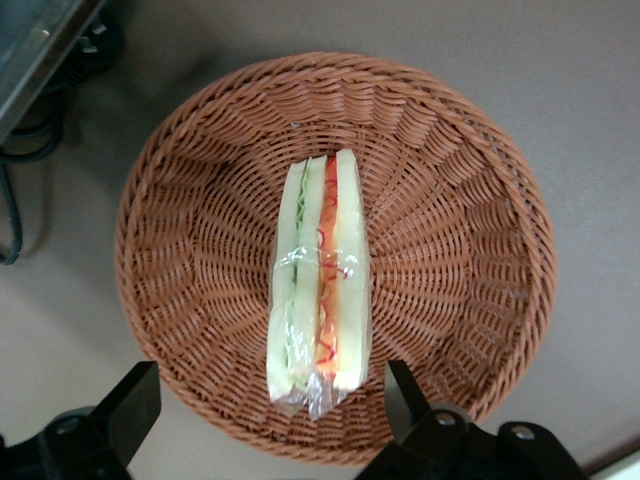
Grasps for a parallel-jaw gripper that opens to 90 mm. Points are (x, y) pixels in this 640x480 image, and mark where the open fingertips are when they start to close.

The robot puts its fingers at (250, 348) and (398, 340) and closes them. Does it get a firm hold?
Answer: Yes

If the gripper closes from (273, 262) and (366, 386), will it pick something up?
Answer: No

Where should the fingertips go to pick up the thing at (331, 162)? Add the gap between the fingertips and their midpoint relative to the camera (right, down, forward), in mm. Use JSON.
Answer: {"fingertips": [[244, 315], [394, 296]], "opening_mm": 86, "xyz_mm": [-4, 34, 214]}

